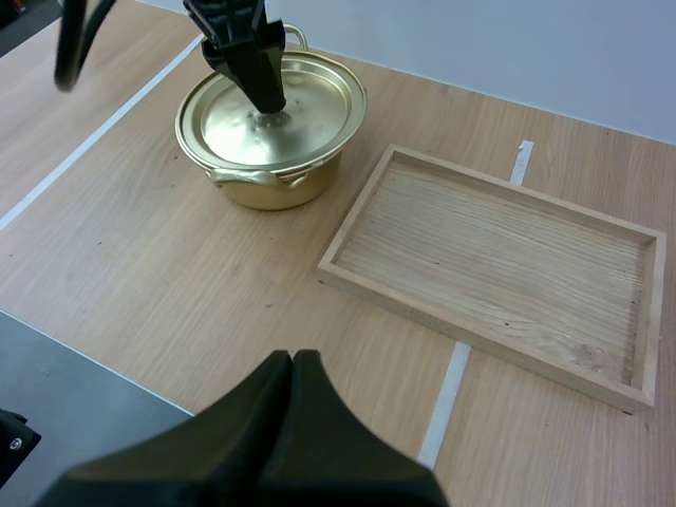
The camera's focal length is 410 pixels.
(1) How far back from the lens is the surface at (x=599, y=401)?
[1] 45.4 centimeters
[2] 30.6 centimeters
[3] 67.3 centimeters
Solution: 2
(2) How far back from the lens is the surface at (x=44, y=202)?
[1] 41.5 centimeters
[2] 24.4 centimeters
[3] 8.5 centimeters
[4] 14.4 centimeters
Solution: 1
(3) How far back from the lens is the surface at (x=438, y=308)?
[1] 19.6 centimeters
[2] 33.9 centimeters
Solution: 2
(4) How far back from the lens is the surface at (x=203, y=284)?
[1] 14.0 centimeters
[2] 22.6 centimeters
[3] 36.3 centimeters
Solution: 3
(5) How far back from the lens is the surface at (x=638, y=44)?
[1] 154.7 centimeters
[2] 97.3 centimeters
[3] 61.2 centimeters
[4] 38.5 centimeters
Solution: 4
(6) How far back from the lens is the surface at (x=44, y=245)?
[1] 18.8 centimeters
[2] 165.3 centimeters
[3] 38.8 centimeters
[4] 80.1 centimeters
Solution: 3
